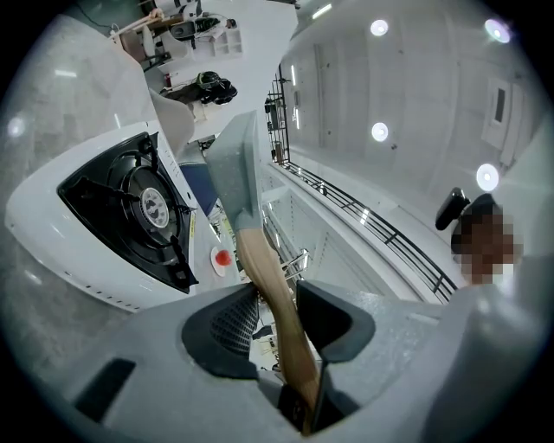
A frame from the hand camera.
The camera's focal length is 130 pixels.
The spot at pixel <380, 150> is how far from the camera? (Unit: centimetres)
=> 306.3
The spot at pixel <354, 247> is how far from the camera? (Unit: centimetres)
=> 180.6
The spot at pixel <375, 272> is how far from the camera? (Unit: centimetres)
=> 147.7
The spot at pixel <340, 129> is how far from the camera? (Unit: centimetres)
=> 396.4
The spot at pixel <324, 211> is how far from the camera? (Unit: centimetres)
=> 251.3
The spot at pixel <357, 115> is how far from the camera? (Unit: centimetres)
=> 313.0
